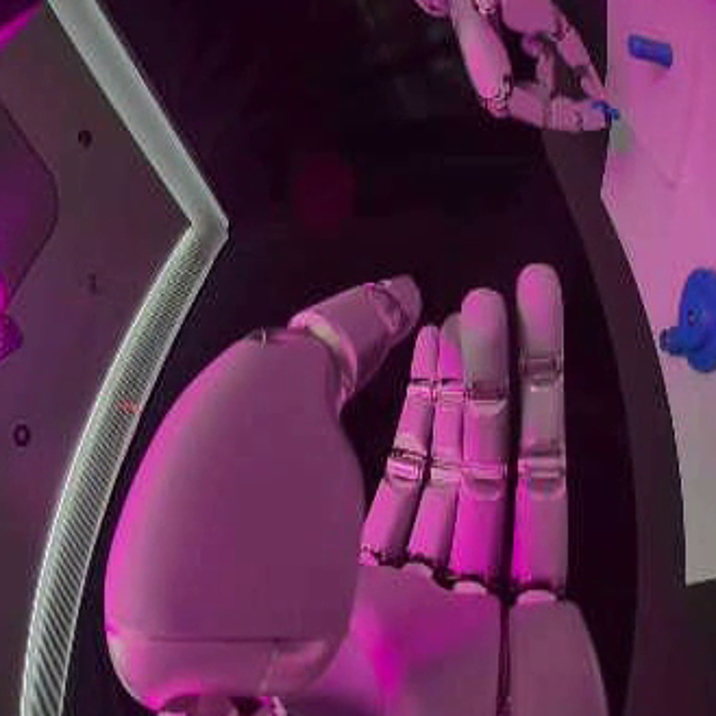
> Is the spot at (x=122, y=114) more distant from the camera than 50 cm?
yes
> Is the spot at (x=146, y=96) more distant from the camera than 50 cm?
yes
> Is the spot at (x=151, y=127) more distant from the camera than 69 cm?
yes
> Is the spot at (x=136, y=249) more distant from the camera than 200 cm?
no
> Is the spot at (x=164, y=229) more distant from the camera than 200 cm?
no
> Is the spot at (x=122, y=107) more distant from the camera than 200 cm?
no
